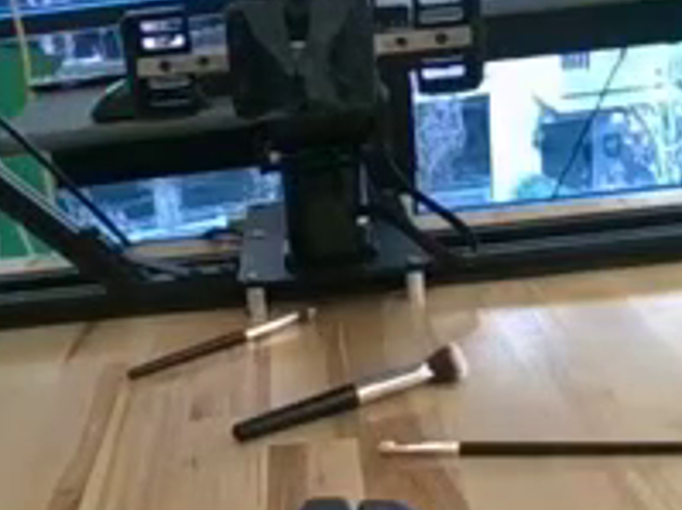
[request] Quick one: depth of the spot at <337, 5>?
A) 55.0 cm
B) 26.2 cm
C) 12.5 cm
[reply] A)
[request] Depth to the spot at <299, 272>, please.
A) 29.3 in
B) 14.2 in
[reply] A)
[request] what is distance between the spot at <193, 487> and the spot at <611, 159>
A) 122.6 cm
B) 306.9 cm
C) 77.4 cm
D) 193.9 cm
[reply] B)
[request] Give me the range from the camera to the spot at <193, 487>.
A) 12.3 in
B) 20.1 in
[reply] B)
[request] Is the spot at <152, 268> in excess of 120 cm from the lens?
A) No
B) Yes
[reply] A)
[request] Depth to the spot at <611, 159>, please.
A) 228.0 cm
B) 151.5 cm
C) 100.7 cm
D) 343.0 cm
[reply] D)
